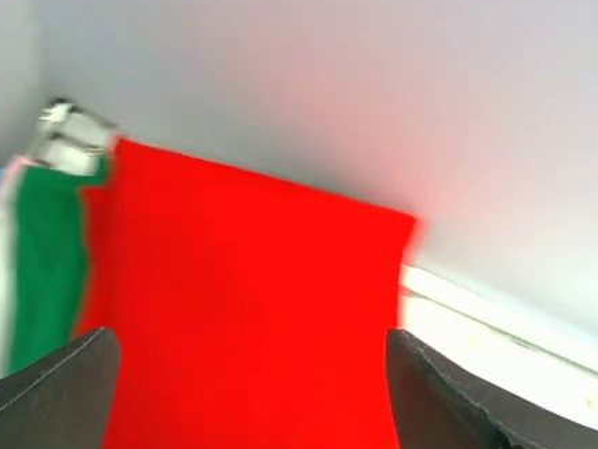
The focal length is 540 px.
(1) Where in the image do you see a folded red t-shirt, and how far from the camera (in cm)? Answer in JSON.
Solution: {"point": [241, 329], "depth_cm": 35}
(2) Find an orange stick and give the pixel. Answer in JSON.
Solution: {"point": null}
